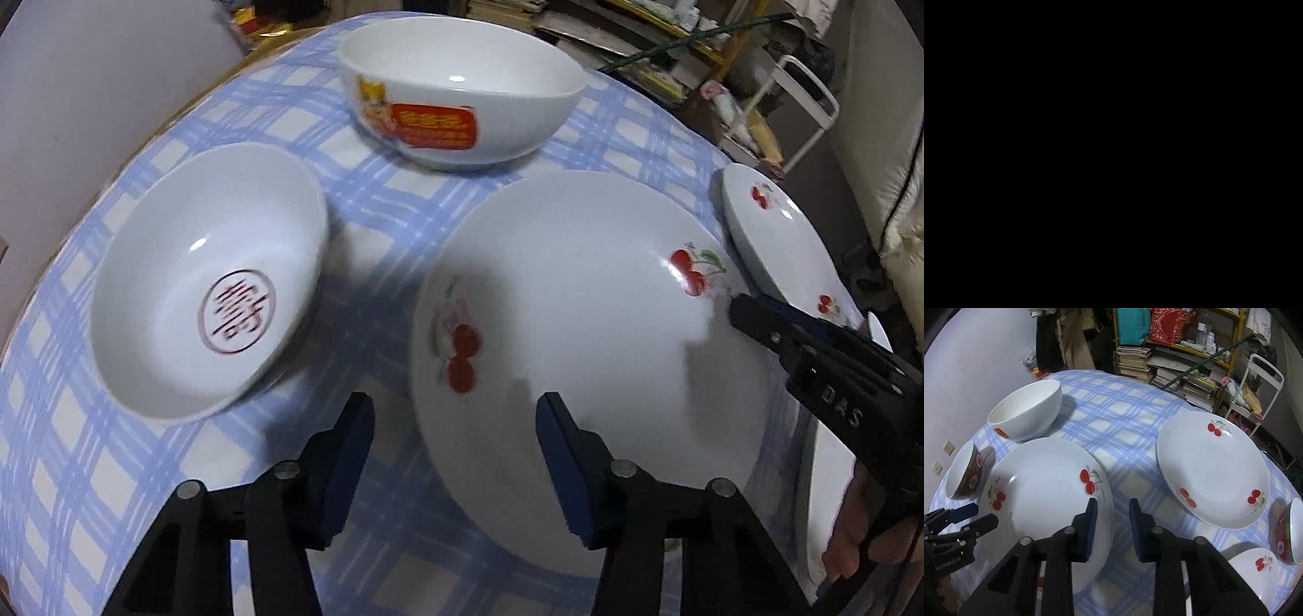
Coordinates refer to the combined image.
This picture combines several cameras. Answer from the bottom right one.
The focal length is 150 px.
1. Of the worktop seen at (1113,421) and the spot at (1195,459), is the latter farther from the camera? Return a boolean.
false
2. Let me know the depth of the spot at (1195,530). Reply in plain English.
It's 12.9 centimetres away.
3. Depth ordering question: the spot at (1220,522) in front of the spot at (1185,441) relative to the camera? Return a boolean.
true
4. Find the depth of the spot at (1161,463). Reply in plain English.
15.5 centimetres, roughly.
5. So how far away from us is the spot at (1230,436) in this picture? Reply in plain English.
Around 18.6 centimetres.
